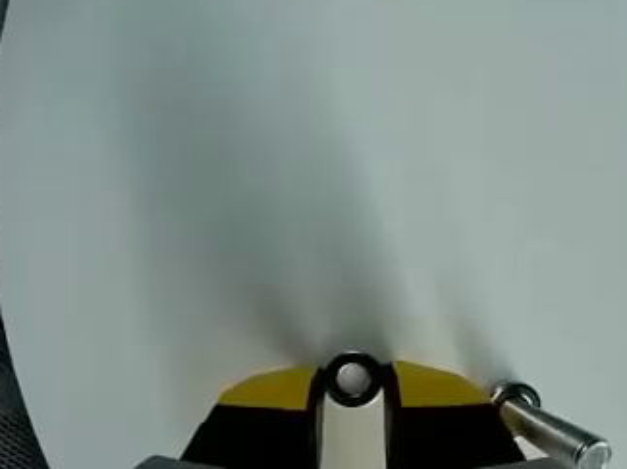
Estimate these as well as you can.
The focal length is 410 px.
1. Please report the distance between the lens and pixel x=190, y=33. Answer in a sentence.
Pixel x=190, y=33 is at a depth of 0.158 m.
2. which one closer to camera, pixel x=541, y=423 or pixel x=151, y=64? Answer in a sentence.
Of pixel x=541, y=423 and pixel x=151, y=64, the one in front from the camera's view is pixel x=541, y=423.
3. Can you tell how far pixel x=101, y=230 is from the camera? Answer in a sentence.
Along the camera's viewing axis, pixel x=101, y=230 is 0.145 m out.
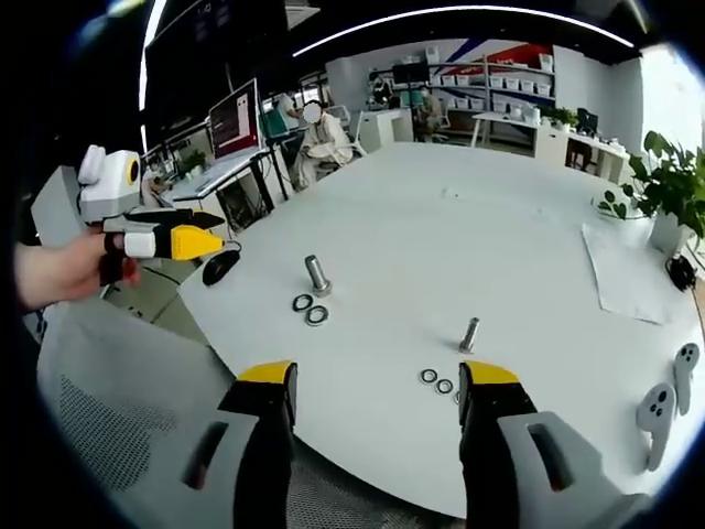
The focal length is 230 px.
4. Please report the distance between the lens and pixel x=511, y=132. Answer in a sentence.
Pixel x=511, y=132 is at a depth of 3.728 m.
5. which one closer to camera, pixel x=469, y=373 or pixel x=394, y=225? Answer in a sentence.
Of pixel x=469, y=373 and pixel x=394, y=225, the one in front from the camera's view is pixel x=469, y=373.
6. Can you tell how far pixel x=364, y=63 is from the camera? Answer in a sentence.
Along the camera's viewing axis, pixel x=364, y=63 is 4.092 m out.
